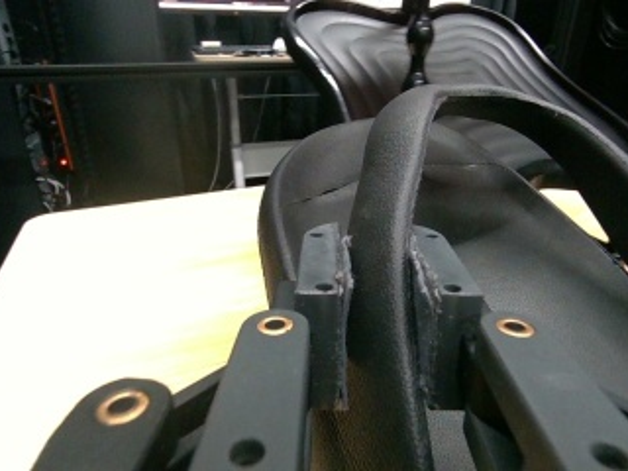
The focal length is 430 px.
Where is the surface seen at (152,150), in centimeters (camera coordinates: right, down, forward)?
(-64.9, -34.3, 173.2)

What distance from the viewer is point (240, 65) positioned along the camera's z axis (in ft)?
3.994

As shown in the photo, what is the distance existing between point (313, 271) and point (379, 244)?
0.058ft

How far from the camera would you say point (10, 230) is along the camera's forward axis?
1.328 m

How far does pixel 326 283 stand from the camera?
0.271 feet

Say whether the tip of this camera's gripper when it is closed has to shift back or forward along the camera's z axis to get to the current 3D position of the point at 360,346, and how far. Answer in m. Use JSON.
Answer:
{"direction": "back", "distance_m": 0.027}

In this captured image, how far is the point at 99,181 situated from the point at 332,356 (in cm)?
206.5

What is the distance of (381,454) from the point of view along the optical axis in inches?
3.08

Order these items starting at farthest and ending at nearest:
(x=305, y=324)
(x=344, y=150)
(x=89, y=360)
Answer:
1. (x=89, y=360)
2. (x=344, y=150)
3. (x=305, y=324)

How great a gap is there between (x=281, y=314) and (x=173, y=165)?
1769 millimetres

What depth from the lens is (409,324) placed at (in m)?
0.085

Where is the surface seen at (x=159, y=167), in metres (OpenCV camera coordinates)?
(-0.626, -0.275, 1.754)

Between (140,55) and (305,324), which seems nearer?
(305,324)

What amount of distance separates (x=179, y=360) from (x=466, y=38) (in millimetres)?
422

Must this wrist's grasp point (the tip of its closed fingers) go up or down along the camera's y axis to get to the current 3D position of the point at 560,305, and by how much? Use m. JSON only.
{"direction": "down", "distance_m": 0.023}

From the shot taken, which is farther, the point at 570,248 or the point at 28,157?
the point at 28,157

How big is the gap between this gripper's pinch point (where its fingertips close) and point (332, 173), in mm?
96

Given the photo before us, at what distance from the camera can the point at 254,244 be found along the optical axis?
455 millimetres

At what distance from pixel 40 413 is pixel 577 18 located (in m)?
1.717

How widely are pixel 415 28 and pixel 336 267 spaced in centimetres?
19.5

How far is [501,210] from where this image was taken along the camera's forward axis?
0.217 metres

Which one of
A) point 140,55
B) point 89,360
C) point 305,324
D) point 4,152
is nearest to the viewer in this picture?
point 305,324

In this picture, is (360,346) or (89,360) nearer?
(360,346)

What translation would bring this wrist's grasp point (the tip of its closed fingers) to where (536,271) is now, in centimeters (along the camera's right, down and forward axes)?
(9.0, 0.9, 8.0)

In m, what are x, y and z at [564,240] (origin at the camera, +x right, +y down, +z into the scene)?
(0.125, 0.003, 0.208)

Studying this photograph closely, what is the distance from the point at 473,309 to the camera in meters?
0.077

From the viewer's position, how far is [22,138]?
1.305m
